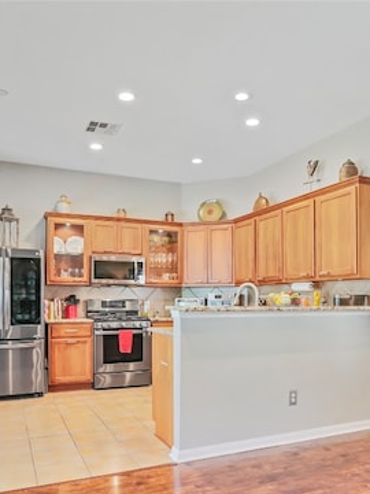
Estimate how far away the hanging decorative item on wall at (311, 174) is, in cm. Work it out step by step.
Opposite edges: (314, 159), (309, 190)
True size ≈ 36.3 cm
Size in the image = sqrt((314 - 309)^2 + (190 - 159)^2) = 31 px
Focal length ≈ 450 px
Depth = focal length * true size / size in the image = 450 * 36.3 / 31 = 526.9 cm
